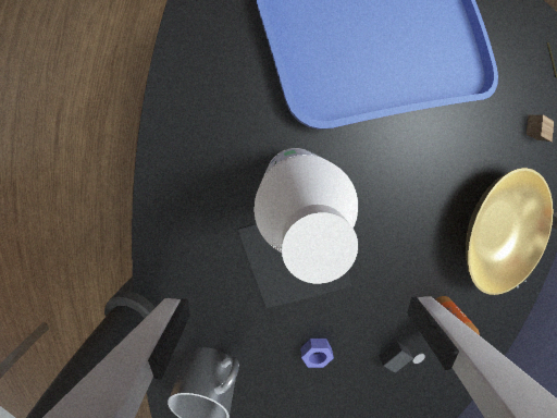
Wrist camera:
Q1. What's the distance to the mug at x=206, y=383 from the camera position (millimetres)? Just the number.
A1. 295

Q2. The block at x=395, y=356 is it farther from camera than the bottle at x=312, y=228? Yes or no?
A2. Yes.

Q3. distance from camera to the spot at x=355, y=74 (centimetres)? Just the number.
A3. 26.5

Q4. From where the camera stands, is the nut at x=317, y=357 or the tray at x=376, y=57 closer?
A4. tray

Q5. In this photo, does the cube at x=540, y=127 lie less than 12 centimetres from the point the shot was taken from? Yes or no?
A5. No.

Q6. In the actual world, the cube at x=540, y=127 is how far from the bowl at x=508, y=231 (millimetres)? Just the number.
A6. 156

